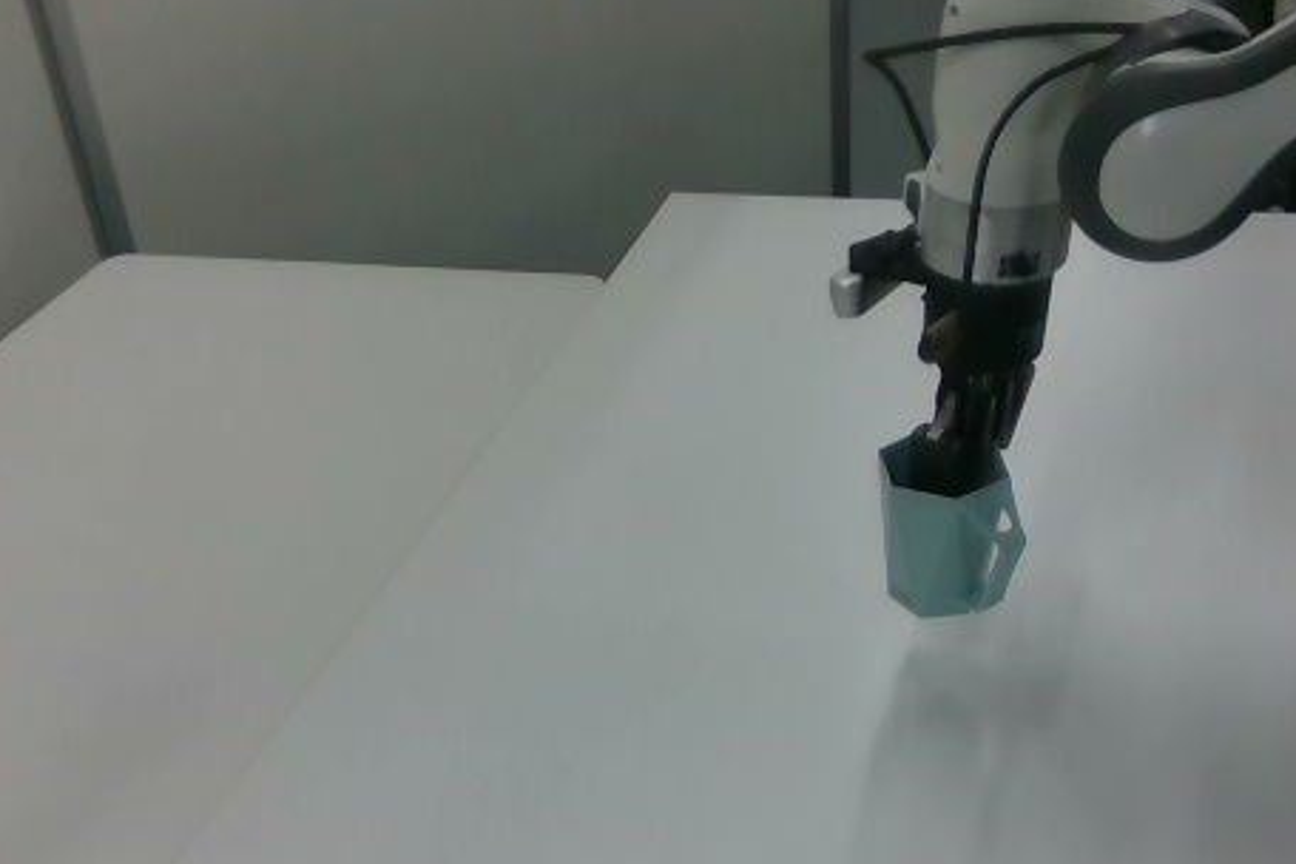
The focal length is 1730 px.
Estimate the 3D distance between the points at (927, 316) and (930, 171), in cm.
9.2
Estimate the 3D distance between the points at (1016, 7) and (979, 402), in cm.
24.6
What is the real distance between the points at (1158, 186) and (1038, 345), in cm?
19.8
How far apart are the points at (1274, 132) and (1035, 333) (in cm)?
22.0
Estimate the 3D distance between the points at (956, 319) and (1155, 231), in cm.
17.5
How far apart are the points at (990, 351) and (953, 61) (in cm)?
17.4
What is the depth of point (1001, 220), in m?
0.99
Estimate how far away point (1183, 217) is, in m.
0.88
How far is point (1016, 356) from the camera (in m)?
1.05
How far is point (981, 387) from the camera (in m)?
1.08
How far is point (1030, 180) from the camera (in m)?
0.98
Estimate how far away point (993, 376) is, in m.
1.09
